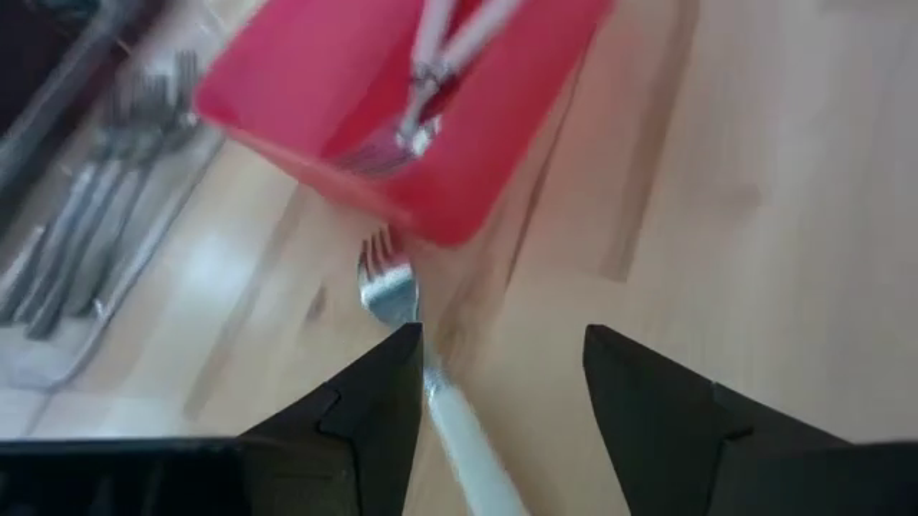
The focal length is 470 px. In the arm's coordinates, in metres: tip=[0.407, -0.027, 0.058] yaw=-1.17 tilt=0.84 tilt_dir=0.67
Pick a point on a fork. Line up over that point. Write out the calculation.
Fork: at (390, 294)
Going straight down, the gripper lands at: (545, 392)
Gap right in the image ≈ -0.059 m
Gap up in the image ≈ 0.041 m
Image right, in the arm's axes = (cos(yaw), sin(yaw)) = (cos(-1.17), sin(-1.17)) = (0.390, -0.921)
Image up, in the arm's axes = (-sin(yaw), cos(yaw)) = (0.921, 0.390)
Move = gap right · image right + gap up · image up = -0.059 · (0.390, -0.921) + 0.041 · (0.921, 0.390) = (0.015, 0.070) m
Goal = tip + move = (0.407, -0.027) + (0.015, 0.070) = (0.422, 0.043) m
Length of the move = √(0.015² + 0.070²) = 0.072 m
Already lined up (within 0.02 m)? 0.072 ≥ 0.02, so no
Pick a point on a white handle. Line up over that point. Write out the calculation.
White handle: at (479, 459)
Going straight down, the gripper lands at: (545, 392)
Gap right in the image ≈ -0.023 m
Gap up in the image ≈ -0.022 m
Image right, in the arm's axes = (cos(yaw), sin(yaw)) = (cos(-1.17), sin(-1.17)) = (0.390, -0.921)
Image up, in the arm's axes = (-sin(yaw), cos(yaw)) = (0.921, 0.390)
Move = gap right · image right + gap up · image up = -0.023 · (0.390, -0.921) + (-0.022) · (0.921, 0.390) = (-0.029, 0.013) m
Goal = tip + move = (0.407, -0.027) + (-0.029, 0.013) = (0.378, -0.014) m
Length of the move = √((-0.029)² + 0.013²) = 0.032 m
Already lined up (within 0.02 m)? 0.032 ≥ 0.02, so no
